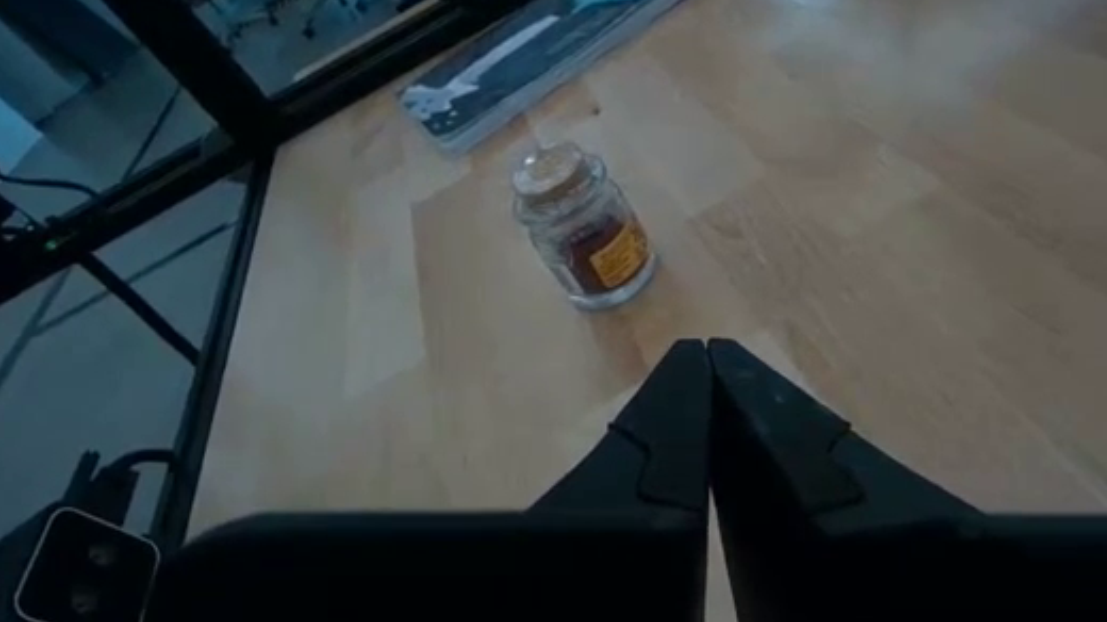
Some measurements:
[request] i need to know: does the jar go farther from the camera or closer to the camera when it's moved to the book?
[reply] farther
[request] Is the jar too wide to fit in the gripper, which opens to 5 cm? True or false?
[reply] False
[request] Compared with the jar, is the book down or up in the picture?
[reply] up
